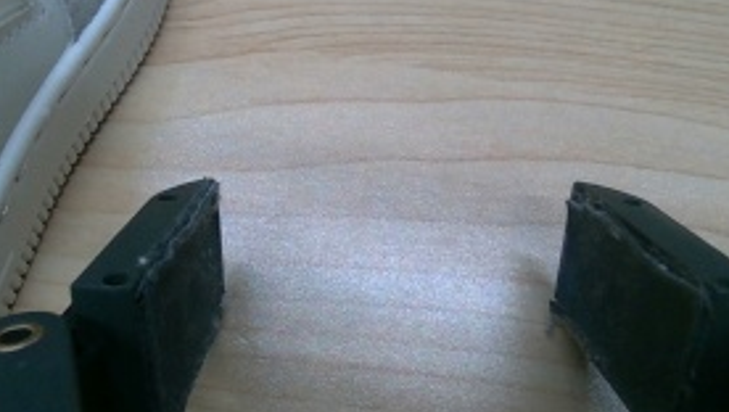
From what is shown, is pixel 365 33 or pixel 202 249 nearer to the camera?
pixel 202 249

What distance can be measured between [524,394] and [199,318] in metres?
0.057

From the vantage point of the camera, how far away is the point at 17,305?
0.103m

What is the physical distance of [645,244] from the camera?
7.3cm

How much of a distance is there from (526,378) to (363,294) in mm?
32

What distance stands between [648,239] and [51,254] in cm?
10.2

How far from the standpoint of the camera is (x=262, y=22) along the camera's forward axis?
138 mm

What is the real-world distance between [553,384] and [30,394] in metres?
0.081

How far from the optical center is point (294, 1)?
14.2cm

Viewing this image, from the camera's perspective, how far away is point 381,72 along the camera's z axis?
0.434 feet

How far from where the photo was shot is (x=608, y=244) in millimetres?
79

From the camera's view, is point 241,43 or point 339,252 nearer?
point 339,252

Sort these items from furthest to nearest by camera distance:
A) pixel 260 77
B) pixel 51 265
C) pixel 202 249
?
pixel 260 77 → pixel 51 265 → pixel 202 249

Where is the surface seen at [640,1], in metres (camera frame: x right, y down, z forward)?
(0.070, -0.052, 0.147)

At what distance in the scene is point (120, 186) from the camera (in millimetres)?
116

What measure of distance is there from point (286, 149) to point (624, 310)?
0.073 meters

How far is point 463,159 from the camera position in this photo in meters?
0.122

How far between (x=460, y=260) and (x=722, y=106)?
0.074 m

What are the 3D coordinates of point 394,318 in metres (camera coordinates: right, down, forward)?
(0.005, 0.020, 0.105)

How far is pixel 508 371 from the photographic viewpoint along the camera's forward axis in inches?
4.01

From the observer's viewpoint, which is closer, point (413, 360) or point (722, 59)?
point (413, 360)

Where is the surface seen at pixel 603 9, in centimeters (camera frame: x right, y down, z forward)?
(6.0, -4.9, 14.5)

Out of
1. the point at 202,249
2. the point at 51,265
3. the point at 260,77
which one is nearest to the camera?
the point at 202,249
